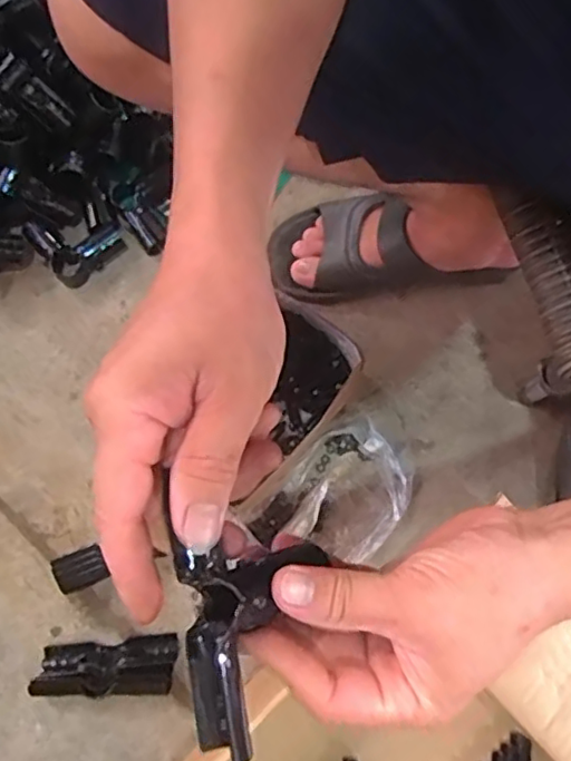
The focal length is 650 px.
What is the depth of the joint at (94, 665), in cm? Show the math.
Edge pixels: (32, 679), (173, 673)
Physical span ~ 13.7 cm
Apparent span = sqrt((173 - 32)**2 + (679 - 673)**2) = 141 px
Depth = focal length * physical span / apparent span = 650 * 13.7 / 141 = 63.2 cm
